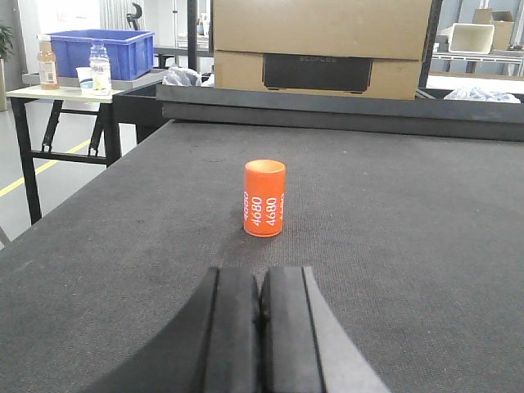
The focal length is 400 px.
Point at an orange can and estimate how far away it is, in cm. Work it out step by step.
Pixel: (264, 199)
Edge pixels: (263, 237), (265, 160)
Apparent size = √((265 - 263)² + (237 - 160)²) = 77 px
True size ≈ 8.7 cm
Depth = focal length · true size / apparent size = 400 · 8.7 / 77 = 45.2 cm
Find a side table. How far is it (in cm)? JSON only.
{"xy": [57, 88], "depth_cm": 152.5}
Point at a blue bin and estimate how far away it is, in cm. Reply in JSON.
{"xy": [127, 56], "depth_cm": 152.6}
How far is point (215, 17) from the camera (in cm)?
95.8
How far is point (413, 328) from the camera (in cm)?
33.0
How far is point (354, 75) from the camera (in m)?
0.933
